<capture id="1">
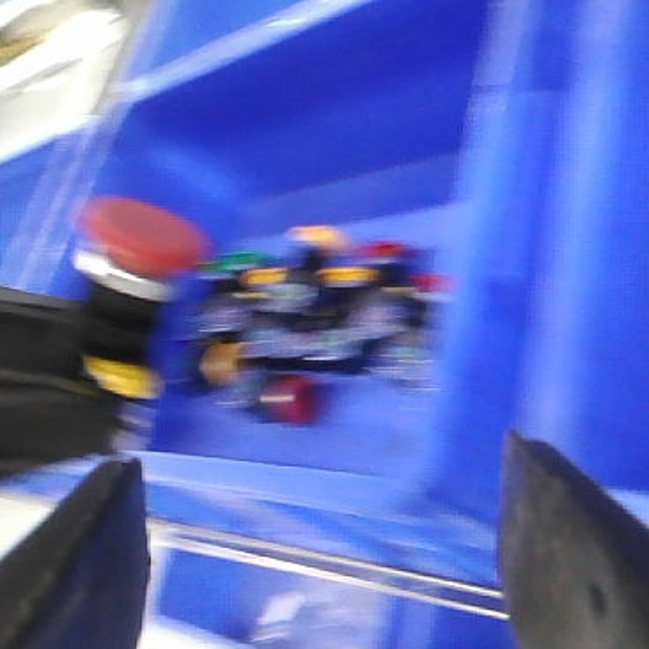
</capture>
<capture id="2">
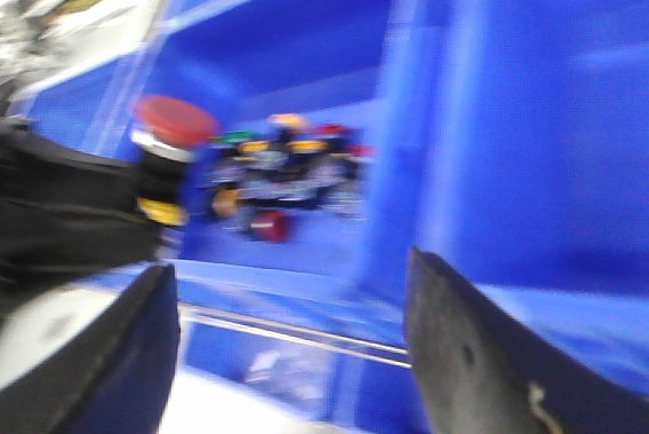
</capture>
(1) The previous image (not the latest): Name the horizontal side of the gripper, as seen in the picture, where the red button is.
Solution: left
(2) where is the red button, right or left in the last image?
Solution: left
